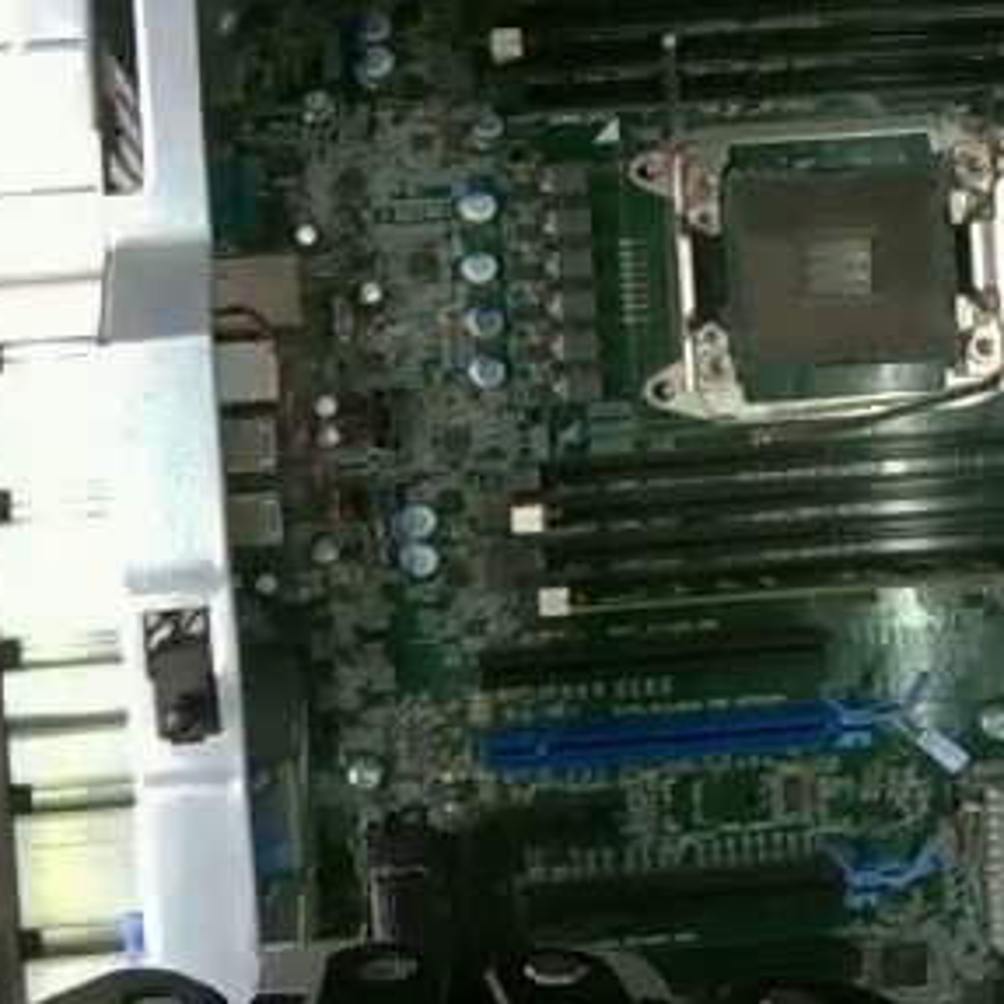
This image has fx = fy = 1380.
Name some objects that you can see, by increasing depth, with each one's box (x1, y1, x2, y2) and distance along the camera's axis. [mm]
- black RAM slot: [479, 626, 829, 689], 344 mm
- blue PCIe slot: [476, 700, 899, 773], 351 mm
- black RAM slot: [521, 857, 843, 945], 353 mm

